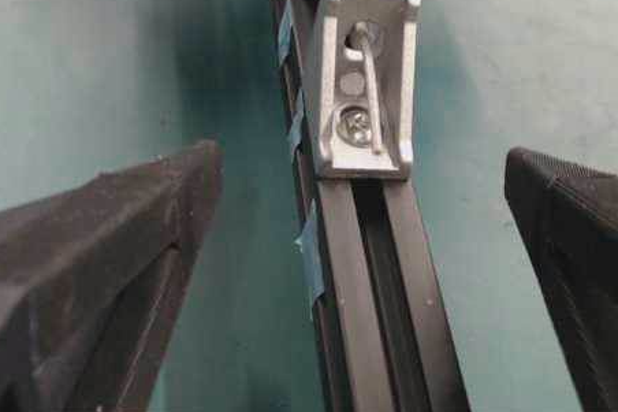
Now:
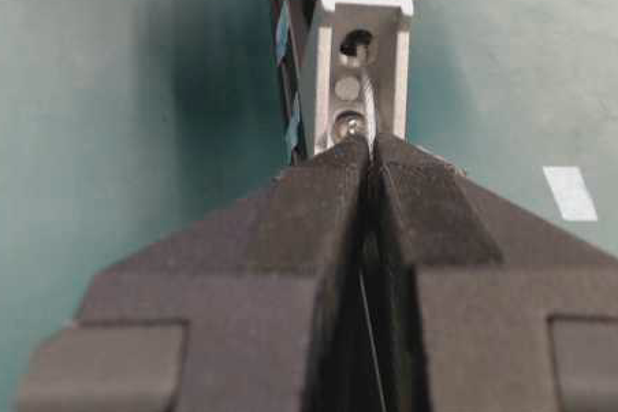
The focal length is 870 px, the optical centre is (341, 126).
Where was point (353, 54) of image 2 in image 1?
[358, 46]
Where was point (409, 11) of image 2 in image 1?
[416, 1]
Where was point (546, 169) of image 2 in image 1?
moved
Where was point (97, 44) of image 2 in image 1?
[97, 49]
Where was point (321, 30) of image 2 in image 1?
[327, 20]
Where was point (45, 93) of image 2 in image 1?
[43, 96]
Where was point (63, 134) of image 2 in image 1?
[61, 136]
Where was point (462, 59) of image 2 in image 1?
[466, 67]
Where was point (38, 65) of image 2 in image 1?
[36, 68]
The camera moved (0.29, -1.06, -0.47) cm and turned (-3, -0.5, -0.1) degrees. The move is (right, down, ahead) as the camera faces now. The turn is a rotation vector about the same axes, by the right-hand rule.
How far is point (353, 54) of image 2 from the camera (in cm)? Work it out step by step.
Same point in image 1: (358, 46)
Lens distortion: small
With the camera's turn undone = (358, 46) rotated by (3, 0.5, 0.1) degrees = (366, 0)
Shift in y = 0 − 54 = -54 px
Pixels from centre = 0 − 126 = -126 px
Depth = (focal length × move down − pixels from centre × move ahead) / shift = (870 × (-1.06) − (-126) × (-0.47)) / (-54) = (-922.2 − 59.22) / (-54) = -981.42 / (-54) = 18.2 cm
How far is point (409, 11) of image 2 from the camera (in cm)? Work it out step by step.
Same point in image 1: (416, 1)
Lens distortion: small
With the camera's turn undone = (416, 1) rotated by (3, 0.5, 0.1) degrees = (425, -46)
Shift in y = -46 − 11 = -57 px
Pixels from centre = -46 − 126 = -172 px
Depth = (focal length × move down − pixels from centre × move ahead) / shift = (870 × (-1.06) − (-172) × (-0.47)) / (-57) = (-922.2 − 80.84) / (-57) = -1003.04 / (-57) = 17.6 cm
